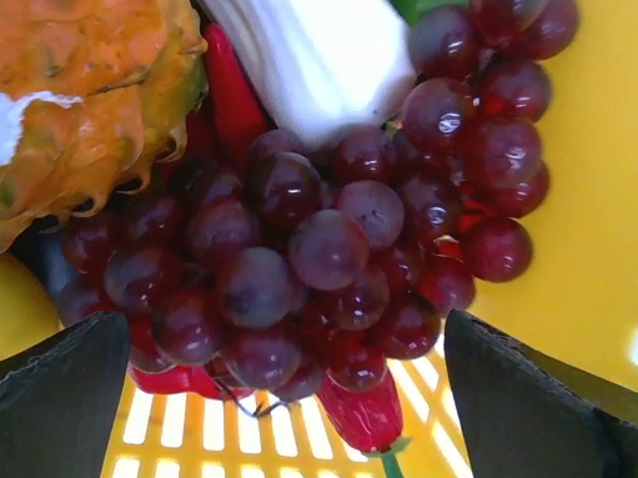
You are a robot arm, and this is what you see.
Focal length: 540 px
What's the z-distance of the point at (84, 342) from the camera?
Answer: 0.114 m
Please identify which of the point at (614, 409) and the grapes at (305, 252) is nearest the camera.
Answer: The point at (614, 409)
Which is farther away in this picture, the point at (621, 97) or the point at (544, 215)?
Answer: The point at (544, 215)
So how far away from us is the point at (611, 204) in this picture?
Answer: 0.145 m
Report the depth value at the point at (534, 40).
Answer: 0.157 m
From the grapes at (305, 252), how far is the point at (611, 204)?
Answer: 0.081 m
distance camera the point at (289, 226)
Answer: 0.148 m
